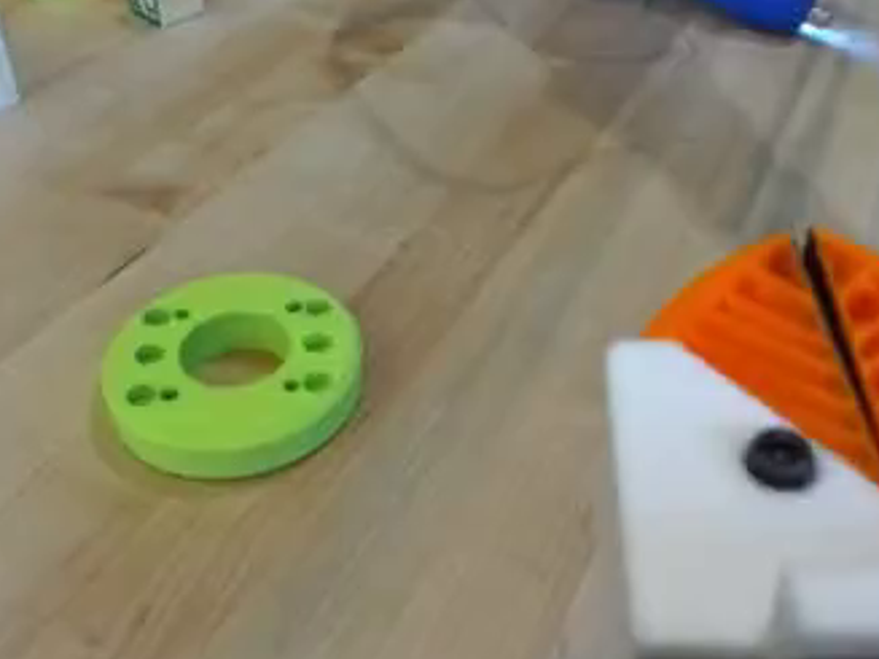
gripper aperture needed for the lime-green disc seen at (202, 429), in centimeters?
Answer: 9
